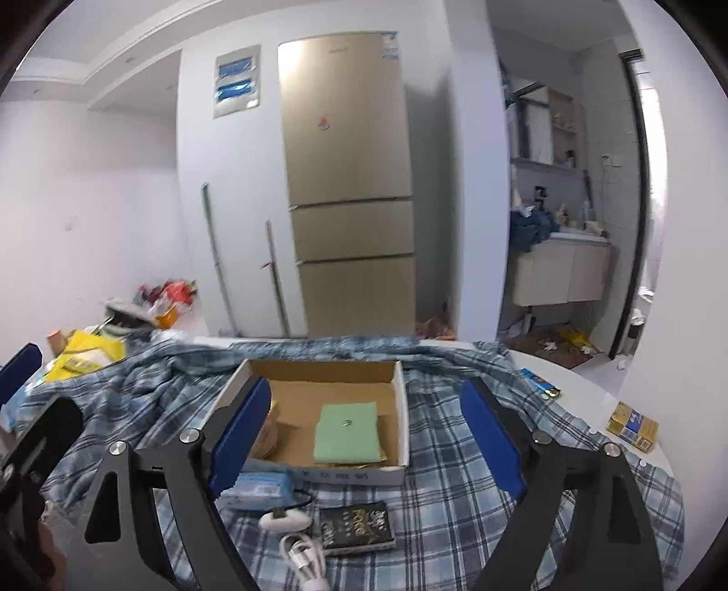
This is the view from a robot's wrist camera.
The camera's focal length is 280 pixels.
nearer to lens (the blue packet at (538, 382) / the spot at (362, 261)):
The blue packet at (538, 382)
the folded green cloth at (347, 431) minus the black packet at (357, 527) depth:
10.7 centimetres
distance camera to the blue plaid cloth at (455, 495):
22.8 centimetres
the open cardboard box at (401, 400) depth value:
33.7 centimetres
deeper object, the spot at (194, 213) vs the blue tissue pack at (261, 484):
The spot at (194, 213)
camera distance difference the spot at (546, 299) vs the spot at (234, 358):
91.1 centimetres
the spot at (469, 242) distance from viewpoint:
124.5 centimetres
